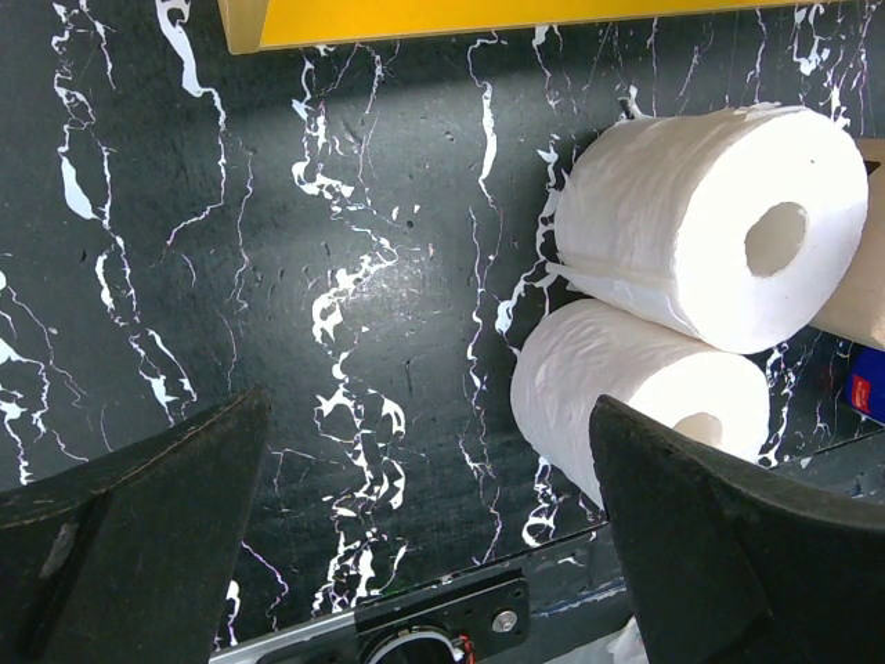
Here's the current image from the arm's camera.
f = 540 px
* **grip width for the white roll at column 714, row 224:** 9.9 cm
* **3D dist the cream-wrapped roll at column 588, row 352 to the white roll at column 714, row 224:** 9.1 cm
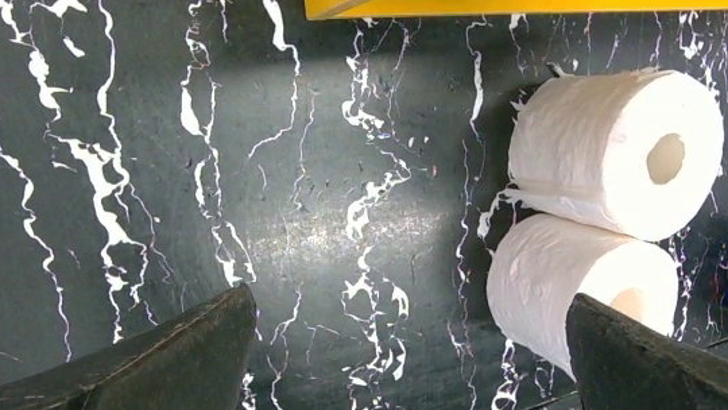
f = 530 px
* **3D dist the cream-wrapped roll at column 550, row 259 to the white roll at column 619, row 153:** 8.9 cm
